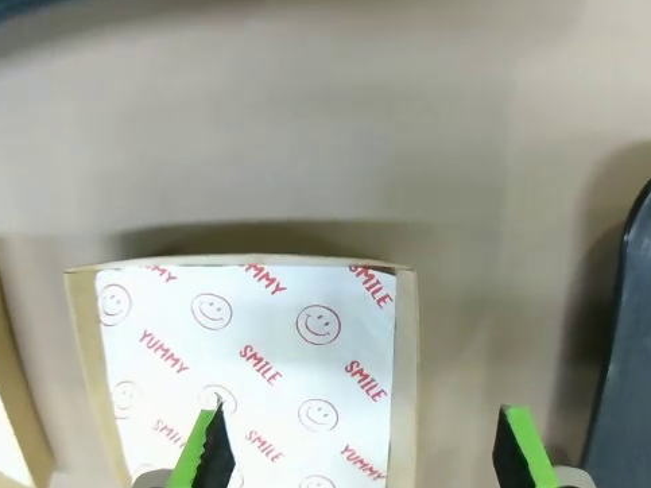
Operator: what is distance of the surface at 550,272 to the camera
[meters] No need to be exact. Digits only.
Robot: 0.18
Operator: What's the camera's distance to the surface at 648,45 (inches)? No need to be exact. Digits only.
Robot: 6
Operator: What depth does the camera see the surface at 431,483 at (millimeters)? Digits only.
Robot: 207
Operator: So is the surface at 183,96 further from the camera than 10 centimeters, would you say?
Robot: Yes
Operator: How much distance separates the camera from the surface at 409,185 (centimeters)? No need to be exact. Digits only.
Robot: 18
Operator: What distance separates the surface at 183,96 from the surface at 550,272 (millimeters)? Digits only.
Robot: 159
